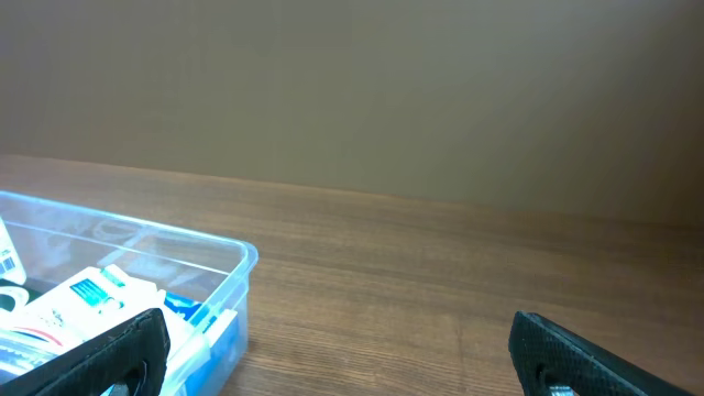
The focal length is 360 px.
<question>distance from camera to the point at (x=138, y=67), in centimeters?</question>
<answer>59.4 cm</answer>
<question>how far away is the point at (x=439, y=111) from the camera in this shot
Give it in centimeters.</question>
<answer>56.6 cm</answer>
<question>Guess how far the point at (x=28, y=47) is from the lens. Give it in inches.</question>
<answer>23.8 in</answer>
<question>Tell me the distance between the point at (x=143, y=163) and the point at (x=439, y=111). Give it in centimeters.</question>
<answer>54.9 cm</answer>
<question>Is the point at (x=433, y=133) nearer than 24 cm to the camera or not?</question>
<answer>no</answer>
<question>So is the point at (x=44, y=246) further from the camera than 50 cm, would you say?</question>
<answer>no</answer>
